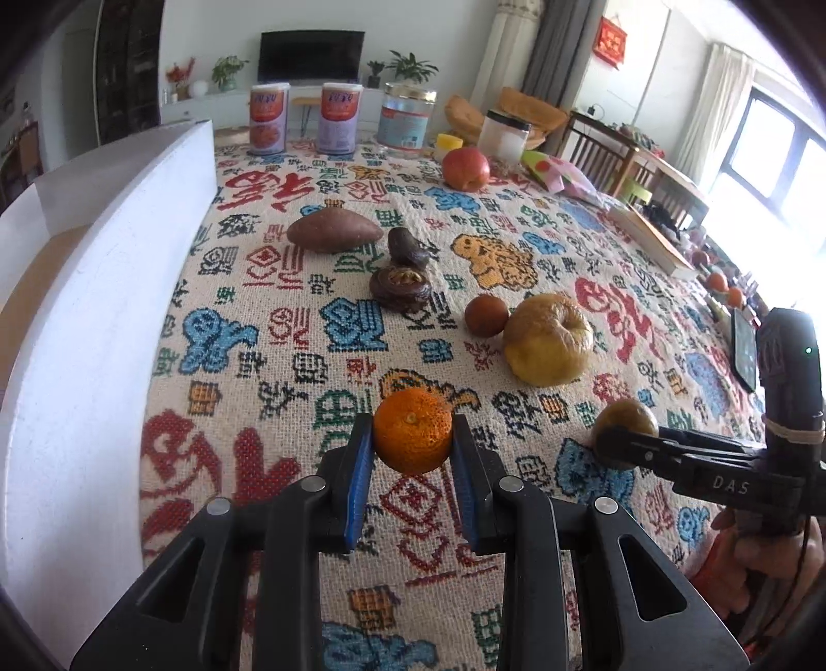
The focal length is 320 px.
I'd like the distance from the camera to the small brown round fruit near (x=485, y=316). Reply in plain English.

From the lens, the small brown round fruit near (x=485, y=316) is about 8.6 inches away.

Which is nearer in depth, the small orange tangerine near (x=413, y=431) or the reddish-brown sweet potato near (x=334, y=234)? Reply in plain English.

For the small orange tangerine near (x=413, y=431) versus the reddish-brown sweet potato near (x=334, y=234), closer to the camera is the small orange tangerine.

narrower than 0.6 inches, the small orange tangerine near (x=413, y=431)? (yes/no)

No

What distance separates the red apple near (x=465, y=168) from the camera? Reply in plain English.

The red apple near (x=465, y=168) has a depth from the camera of 14.8 inches.

Does the white-lidded jar near (x=503, y=140) or the patterned cloth near (x=289, y=330) sit farther from the camera? Reply in plain English.

Depth comparison of the white-lidded jar near (x=503, y=140) and the patterned cloth near (x=289, y=330): the farther is the white-lidded jar.

